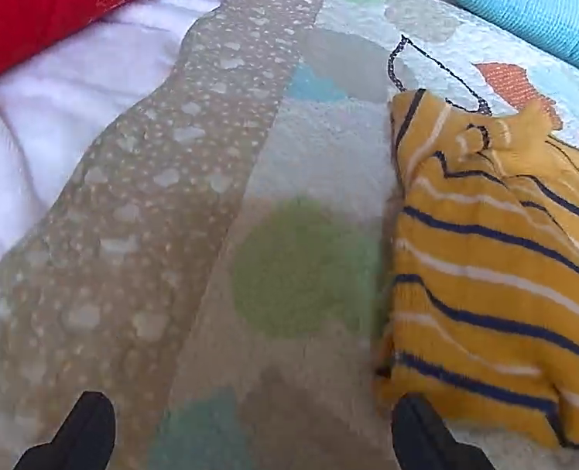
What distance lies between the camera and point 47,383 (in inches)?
6.18

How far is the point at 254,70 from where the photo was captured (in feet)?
1.124

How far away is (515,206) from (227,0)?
1.126 feet

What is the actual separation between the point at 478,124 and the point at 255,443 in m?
0.262

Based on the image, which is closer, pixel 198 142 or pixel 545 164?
pixel 198 142

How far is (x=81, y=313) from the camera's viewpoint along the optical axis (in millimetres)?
182

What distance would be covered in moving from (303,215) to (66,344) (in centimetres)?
13.7

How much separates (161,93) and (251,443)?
9.18 inches

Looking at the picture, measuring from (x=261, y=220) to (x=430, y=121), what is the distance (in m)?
0.143

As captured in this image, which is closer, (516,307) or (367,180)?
(516,307)

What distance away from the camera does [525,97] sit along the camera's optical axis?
1.481 ft

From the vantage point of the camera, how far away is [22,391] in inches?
6.00

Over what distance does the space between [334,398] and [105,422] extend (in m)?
0.106

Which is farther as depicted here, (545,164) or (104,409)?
(545,164)

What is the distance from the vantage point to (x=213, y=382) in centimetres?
17.6

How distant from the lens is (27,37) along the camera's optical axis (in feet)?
0.945

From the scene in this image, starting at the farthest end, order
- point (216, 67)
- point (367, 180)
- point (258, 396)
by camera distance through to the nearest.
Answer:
point (216, 67) → point (367, 180) → point (258, 396)

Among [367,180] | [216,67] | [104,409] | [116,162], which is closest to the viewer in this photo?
[104,409]

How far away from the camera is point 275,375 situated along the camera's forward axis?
0.185 m

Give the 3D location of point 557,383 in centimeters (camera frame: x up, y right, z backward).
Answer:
(-6.5, 12.4, -18.5)

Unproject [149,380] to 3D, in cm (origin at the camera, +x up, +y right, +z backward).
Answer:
(-5.5, -5.3, -16.9)

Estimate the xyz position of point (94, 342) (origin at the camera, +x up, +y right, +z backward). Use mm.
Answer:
(-42, -78, -175)

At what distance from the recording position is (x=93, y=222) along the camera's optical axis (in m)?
0.219
